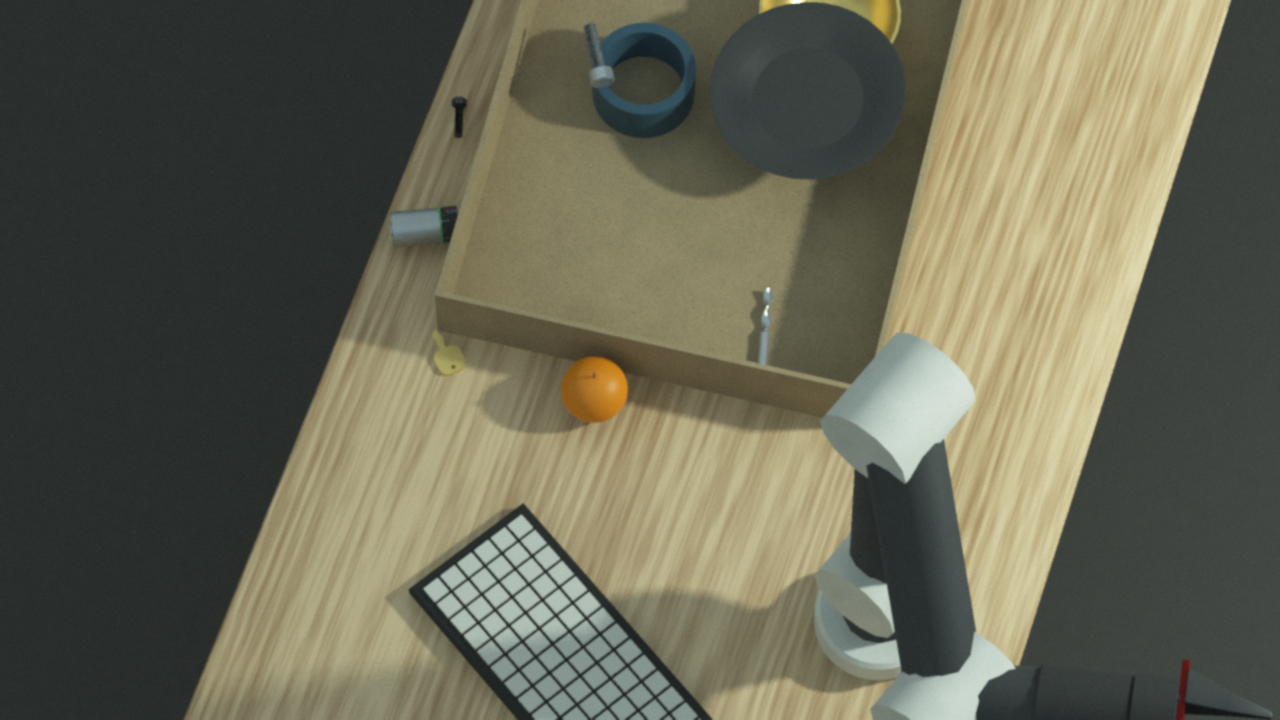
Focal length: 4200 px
(1) How far would I have to move to get from the bolt at (x=459, y=108) to the keyboard at (x=547, y=631) in a straight line (m)? Round it.
Solution: 0.5 meters
(2) Of pixel (x=92, y=166) and pixel (x=843, y=606), which lies nearer to the camera?
Solution: pixel (x=843, y=606)
(3) What is the depth value of the keyboard at (x=547, y=631) (m)? Round it.
Solution: 3.7 meters
(4) How far would I have to move to get from pixel (x=622, y=617) to pixel (x=708, y=234) in a straight line (m)? Round it.
Solution: 0.4 meters
(5) Depth of pixel (x=622, y=617) from the viewer (m)? Round it.
Solution: 3.7 meters
(6) Checking: how far is the bolt at (x=459, y=108) from my camera right now (m)? Round it.
Solution: 3.9 meters
(7) What's the depth to pixel (x=961, y=363) (m)? Round it.
Solution: 3.8 meters
(8) Estimate depth: pixel (x=761, y=2). Measure in m. Round it.
Solution: 3.9 meters
